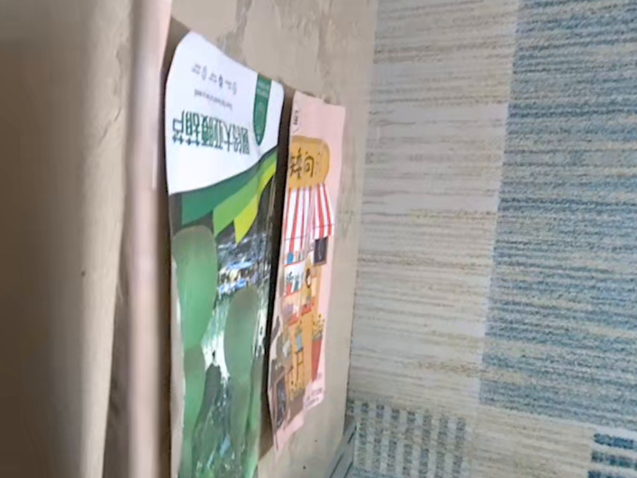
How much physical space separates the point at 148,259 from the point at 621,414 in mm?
507

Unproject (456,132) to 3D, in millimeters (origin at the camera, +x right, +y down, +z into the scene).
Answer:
(108, -84, 589)

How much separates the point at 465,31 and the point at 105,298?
501mm

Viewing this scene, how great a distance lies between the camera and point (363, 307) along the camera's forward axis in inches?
24.18

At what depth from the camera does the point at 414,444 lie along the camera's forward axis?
0.609 meters

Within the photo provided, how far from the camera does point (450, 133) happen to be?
59.0 cm

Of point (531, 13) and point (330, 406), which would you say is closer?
point (330, 406)

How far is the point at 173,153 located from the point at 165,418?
0.252 feet

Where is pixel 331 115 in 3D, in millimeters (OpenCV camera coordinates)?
(2, -64, 363)

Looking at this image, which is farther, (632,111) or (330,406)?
(632,111)

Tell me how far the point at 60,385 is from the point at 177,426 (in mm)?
65

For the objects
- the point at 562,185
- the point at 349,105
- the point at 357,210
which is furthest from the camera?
the point at 562,185

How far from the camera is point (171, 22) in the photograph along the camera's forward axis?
6.78 inches

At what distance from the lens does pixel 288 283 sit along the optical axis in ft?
1.032

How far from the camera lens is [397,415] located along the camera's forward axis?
61.1cm

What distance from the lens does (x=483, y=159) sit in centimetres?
58.4

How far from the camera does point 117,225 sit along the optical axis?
0.488 ft

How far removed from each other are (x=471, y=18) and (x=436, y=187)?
132mm

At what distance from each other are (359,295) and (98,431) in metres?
0.477

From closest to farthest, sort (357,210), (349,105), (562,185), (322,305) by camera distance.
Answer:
(322,305), (349,105), (357,210), (562,185)

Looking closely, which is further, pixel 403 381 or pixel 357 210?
pixel 403 381

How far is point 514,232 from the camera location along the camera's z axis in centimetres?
58.1

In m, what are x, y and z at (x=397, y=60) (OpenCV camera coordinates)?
(0.061, -0.147, 0.597)
